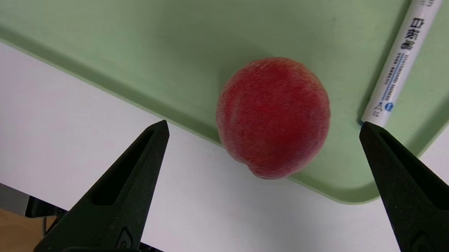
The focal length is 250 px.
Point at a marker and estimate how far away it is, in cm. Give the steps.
Pixel: (416, 30)
Edge pixels: (388, 55), (411, 65)
Size in pixels = sqrt((411 - 388)^2 + (65 - 55)^2) = 25 px
True size: about 1.6 cm
Distance from the camera = focal length * true size / size in pixels = 250 * 1.6 / 25 = 16.0 cm
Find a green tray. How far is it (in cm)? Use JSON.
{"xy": [157, 50], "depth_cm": 18.4}
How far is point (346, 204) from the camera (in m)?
0.226
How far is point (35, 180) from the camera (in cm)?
23.6
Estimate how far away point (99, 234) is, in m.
0.065
